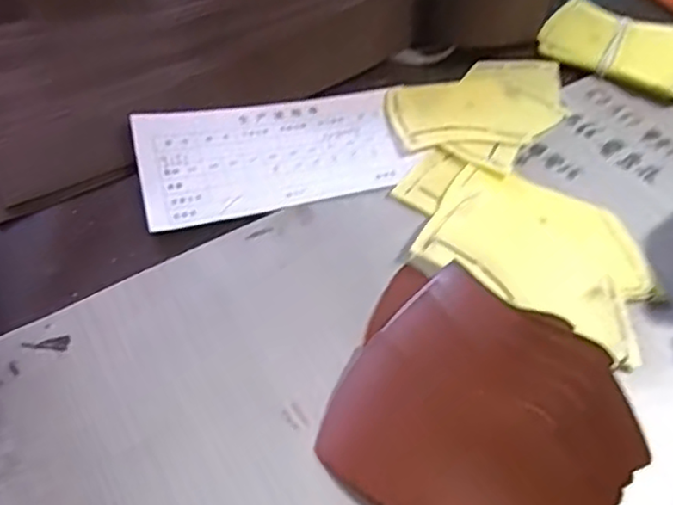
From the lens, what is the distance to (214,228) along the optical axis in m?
0.424

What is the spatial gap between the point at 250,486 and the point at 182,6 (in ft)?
1.219

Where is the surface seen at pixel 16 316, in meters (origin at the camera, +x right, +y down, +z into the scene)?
(-0.188, 0.037, 0.382)

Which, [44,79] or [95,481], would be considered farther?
[44,79]

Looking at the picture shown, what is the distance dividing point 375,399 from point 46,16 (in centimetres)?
40.8

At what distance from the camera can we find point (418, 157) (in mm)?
470

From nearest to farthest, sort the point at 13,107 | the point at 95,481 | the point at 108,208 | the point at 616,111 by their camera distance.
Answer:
the point at 95,481, the point at 108,208, the point at 13,107, the point at 616,111

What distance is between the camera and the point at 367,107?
50.0cm

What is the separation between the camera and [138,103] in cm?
47.2

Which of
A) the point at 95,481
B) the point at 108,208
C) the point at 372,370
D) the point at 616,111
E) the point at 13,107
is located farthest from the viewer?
the point at 616,111

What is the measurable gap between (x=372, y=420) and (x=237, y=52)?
29.2 centimetres

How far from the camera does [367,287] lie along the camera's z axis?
40.9cm

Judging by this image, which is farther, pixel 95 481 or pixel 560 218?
pixel 560 218

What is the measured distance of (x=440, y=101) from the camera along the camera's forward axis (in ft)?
1.663

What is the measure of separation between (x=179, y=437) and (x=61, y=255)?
14.1 centimetres

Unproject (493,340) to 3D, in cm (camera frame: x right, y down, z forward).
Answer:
(8.4, 4.7, 36.9)

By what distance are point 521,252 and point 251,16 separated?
0.877ft

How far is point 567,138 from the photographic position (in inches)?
19.60

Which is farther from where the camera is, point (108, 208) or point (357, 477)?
point (108, 208)

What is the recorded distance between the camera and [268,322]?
0.389m

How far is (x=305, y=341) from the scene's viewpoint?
0.384 metres

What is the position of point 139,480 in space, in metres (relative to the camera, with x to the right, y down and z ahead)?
(-0.099, 0.114, 0.336)

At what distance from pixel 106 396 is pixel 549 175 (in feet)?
1.077
